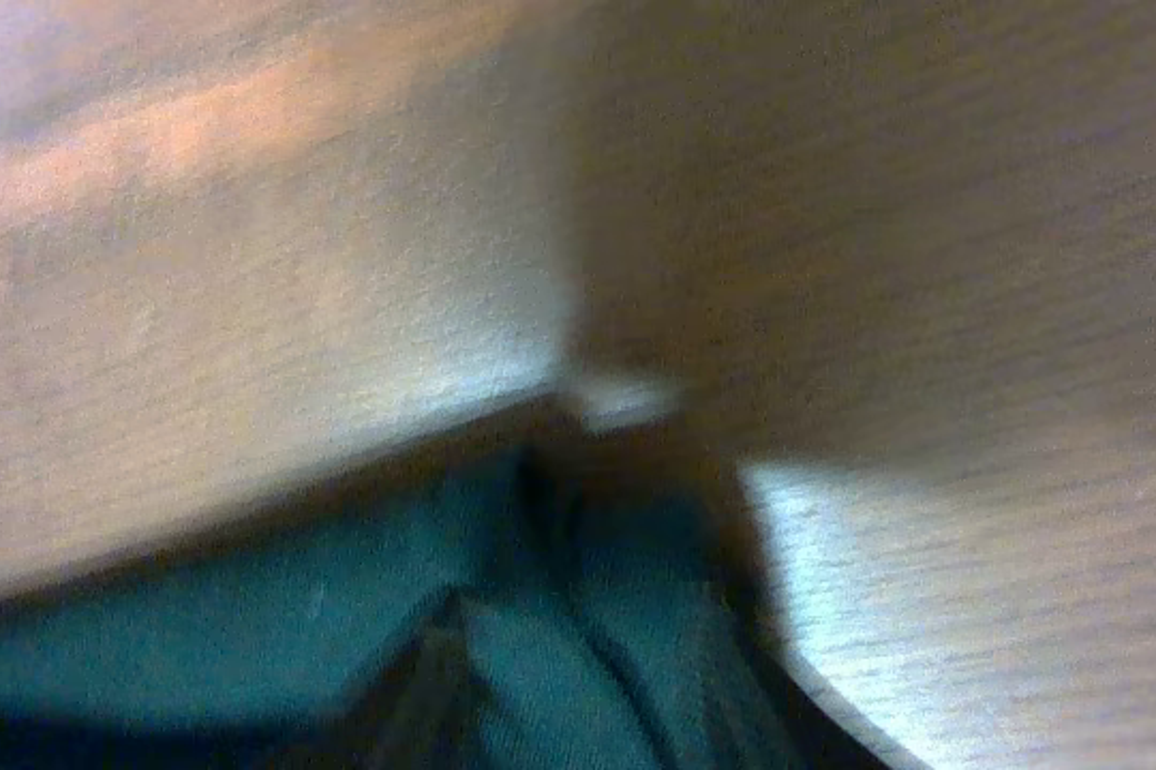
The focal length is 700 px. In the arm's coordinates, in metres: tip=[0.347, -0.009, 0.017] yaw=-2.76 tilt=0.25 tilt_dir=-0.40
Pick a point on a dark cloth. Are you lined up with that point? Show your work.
Dark cloth: pixel (484, 627)
Where the gripper would land: (601, 552)
Gap right in the image ≈ -0.021 m
Gap up in the image ≈ -0.017 m
Image right, in the arm's axes = (cos(yaw), sin(yaw)) = (cos(-2.76), sin(-2.76)) = (-0.928, -0.372)
Image up, in the arm's axes = (-sin(yaw), cos(yaw)) = (0.372, -0.928)
Move = gap right · image right + gap up · image up = -0.021 · (-0.928, -0.372) + (-0.017) · (0.372, -0.928) = (0.013, 0.024) m
Target = tip + move = (0.347, -0.009) + (0.013, 0.024) = (0.360, 0.015) m
Length of the move = √(0.013² + 0.024²) = 0.027 m
Lined up (within 0.02 m)? 0.027 ≥ 0.02, so no
